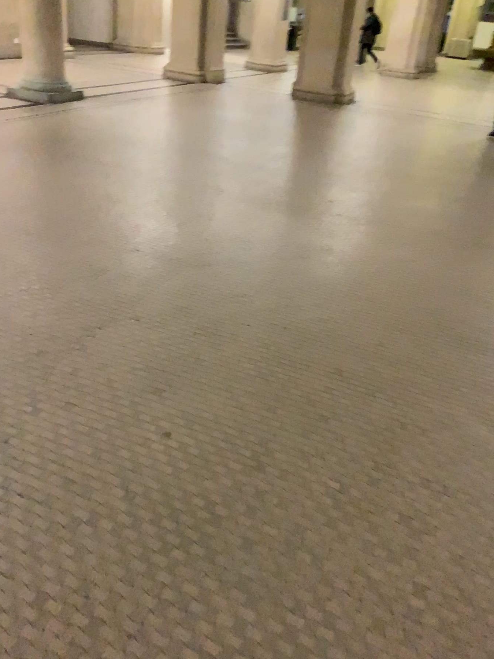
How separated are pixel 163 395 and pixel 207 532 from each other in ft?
2.23

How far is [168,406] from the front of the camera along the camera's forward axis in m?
2.18

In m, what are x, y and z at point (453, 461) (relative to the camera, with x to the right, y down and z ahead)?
(0.73, 0.46, 2.06)

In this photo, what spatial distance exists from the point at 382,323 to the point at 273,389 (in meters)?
0.86

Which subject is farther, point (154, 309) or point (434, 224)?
point (434, 224)

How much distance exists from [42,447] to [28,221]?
2226 millimetres

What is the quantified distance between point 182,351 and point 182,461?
0.69 meters

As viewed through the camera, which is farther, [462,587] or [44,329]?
[44,329]

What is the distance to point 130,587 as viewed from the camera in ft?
4.91

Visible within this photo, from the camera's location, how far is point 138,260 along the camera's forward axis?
3.33 metres

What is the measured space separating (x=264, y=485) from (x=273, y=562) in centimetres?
29

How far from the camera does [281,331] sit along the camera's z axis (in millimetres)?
2752

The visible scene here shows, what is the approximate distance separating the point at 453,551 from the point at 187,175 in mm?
3991

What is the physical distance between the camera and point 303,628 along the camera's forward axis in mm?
1437

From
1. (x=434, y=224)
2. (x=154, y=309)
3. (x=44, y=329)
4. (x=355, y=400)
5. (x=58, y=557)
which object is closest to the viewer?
(x=58, y=557)

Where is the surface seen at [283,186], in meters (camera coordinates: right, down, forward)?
(0.32, -1.23, 5.00)

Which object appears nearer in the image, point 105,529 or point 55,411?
point 105,529

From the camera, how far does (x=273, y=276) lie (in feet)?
10.9

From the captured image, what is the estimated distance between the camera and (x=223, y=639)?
1390 mm

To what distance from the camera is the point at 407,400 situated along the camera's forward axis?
235 cm

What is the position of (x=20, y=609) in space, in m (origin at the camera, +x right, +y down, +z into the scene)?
(-0.55, 0.68, 1.42)

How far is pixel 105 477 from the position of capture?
183 cm

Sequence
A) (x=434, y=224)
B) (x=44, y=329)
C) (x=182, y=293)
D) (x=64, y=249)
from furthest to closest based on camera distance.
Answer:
(x=434, y=224), (x=64, y=249), (x=182, y=293), (x=44, y=329)
